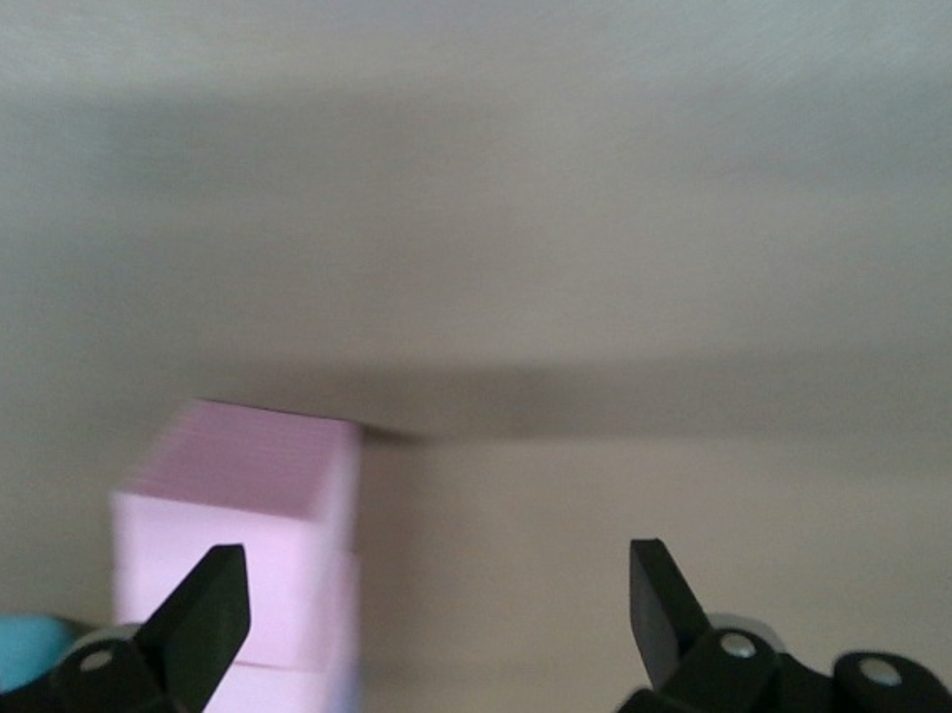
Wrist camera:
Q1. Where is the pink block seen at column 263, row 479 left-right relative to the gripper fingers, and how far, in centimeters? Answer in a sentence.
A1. The arm's lateral step to align the jaws with the pink block seen at column 263, row 479 is 6.1 cm left.

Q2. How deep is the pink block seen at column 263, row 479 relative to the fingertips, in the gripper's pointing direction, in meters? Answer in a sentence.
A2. Looking down the gripper's axis, the fingertips are behind the pink block seen at column 263, row 479 by 0.047 m.

